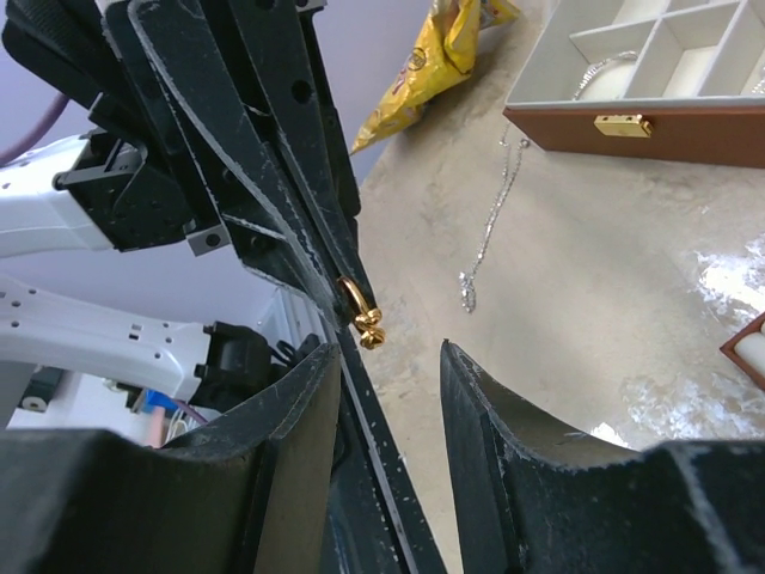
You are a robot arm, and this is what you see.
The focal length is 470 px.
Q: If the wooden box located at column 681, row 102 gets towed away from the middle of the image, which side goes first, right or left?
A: right
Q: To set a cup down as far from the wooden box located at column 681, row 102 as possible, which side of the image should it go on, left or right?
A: left
